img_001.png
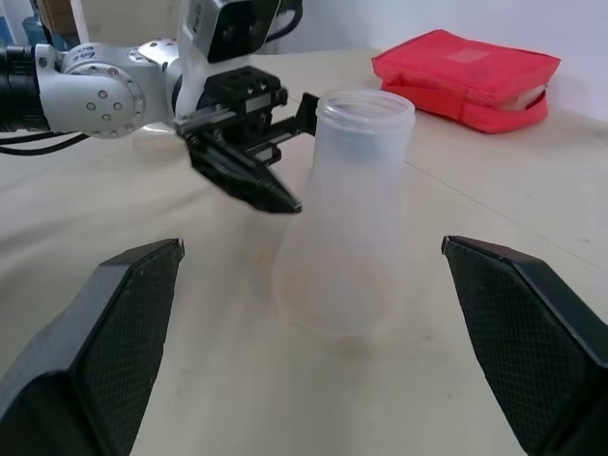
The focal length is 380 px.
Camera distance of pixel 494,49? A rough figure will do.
637 mm
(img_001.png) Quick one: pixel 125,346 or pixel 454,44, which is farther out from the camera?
Pixel 454,44
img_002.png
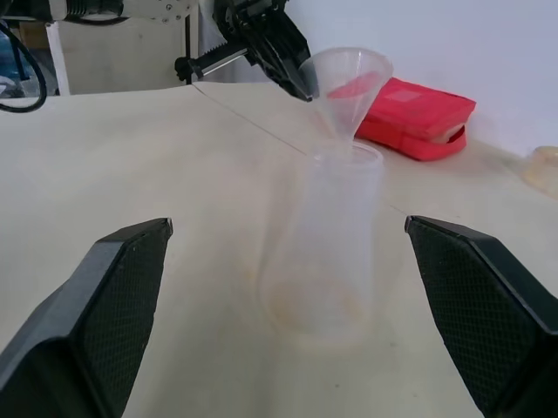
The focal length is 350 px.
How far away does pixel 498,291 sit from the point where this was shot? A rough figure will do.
63 mm
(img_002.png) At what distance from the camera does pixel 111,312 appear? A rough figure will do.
64 mm
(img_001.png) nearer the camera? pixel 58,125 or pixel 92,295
Pixel 92,295
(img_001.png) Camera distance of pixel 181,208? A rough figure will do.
338 mm
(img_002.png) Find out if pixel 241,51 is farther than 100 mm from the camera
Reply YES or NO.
YES
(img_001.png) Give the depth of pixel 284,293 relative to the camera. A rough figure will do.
260 mm
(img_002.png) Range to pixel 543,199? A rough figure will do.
520 mm
